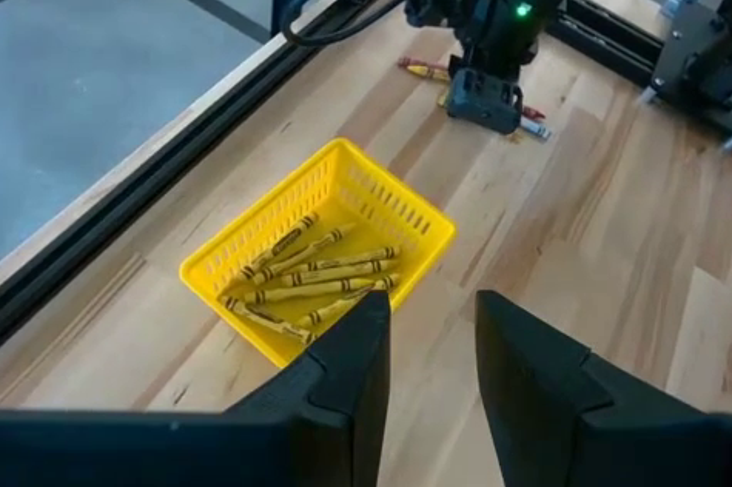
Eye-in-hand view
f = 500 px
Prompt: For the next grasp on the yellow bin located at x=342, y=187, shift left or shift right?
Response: Left.

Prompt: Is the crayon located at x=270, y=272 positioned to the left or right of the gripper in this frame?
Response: Left.

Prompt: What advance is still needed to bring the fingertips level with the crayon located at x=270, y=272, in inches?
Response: 8.9 inches.

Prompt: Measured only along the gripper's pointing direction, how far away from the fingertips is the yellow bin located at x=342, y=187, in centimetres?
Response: 28.3 centimetres.

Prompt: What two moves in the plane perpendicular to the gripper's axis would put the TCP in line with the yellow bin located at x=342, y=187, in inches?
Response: Left: 1.9 inches / down: 1.9 inches.

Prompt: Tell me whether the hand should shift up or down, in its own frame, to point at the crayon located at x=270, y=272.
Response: Down.

